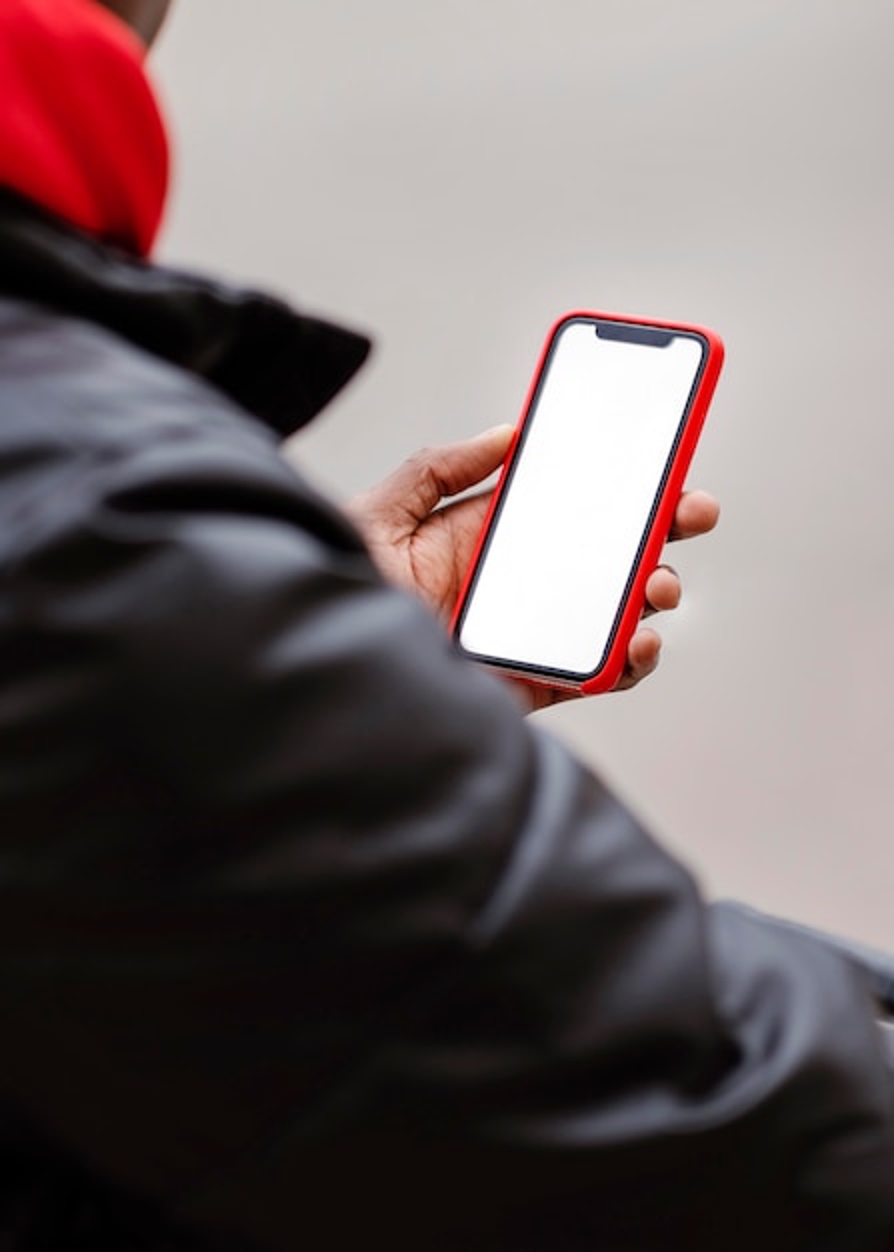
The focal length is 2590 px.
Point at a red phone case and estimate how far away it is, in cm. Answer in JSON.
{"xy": [657, 523], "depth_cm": 95.6}
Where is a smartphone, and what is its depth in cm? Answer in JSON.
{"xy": [585, 497], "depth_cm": 97.4}
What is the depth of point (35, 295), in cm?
60.0
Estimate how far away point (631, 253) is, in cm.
132.9
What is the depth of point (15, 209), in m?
0.596
